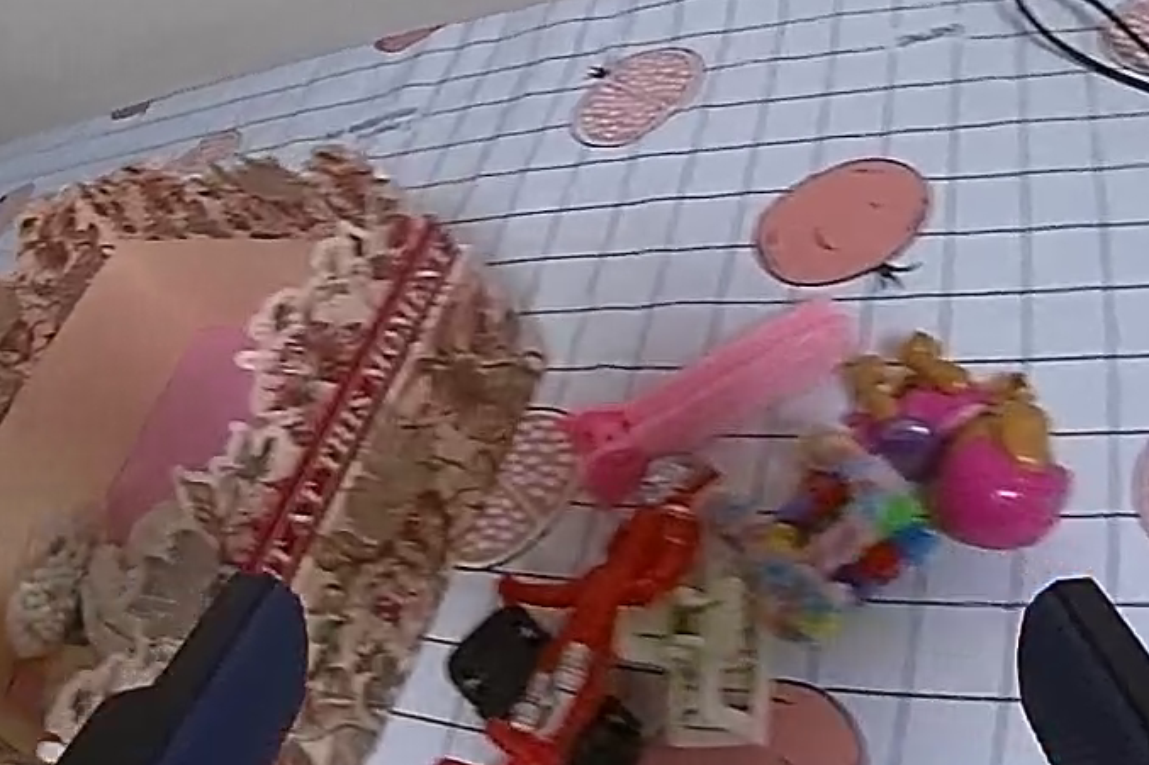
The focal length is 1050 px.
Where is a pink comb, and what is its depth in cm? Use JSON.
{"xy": [800, 345], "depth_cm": 34.6}
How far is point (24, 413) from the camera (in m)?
0.42
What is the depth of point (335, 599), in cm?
30.7
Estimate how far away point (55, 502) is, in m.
0.43
